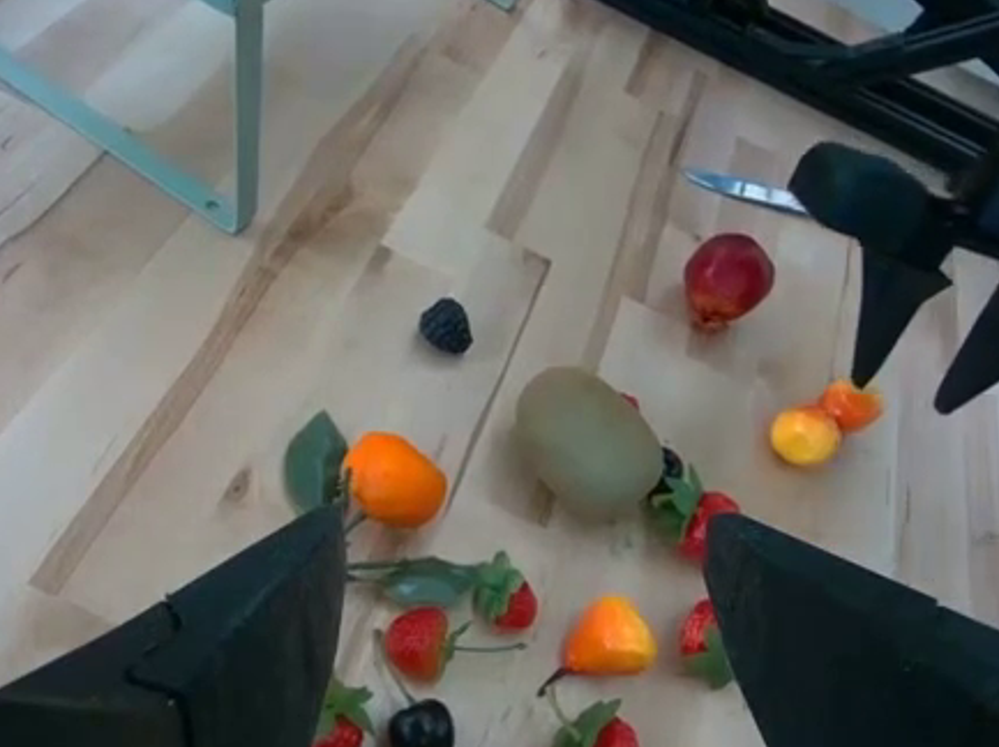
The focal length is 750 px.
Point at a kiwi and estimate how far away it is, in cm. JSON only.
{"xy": [589, 441], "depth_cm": 31.8}
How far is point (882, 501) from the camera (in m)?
0.396
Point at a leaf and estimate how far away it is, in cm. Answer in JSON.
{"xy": [314, 462], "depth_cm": 31.6}
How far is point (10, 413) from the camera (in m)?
0.297
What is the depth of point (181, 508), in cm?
29.7
